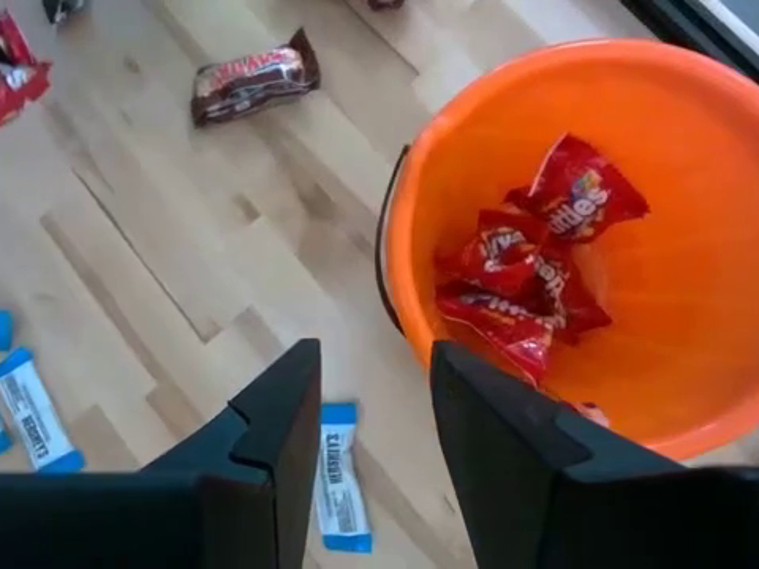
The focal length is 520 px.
Left of the end effector or right of it, where's the red candy packet at <11, 86>? left
how far till the fingertips are even with the red candy packet at <11, 86> 8.4 in
Does the orange bucket at <713, 275> lie left or right of the jaws? right
How far is the orange bucket at <713, 275> beyond where the jaws currently end, along the gripper axis? 5.0 in
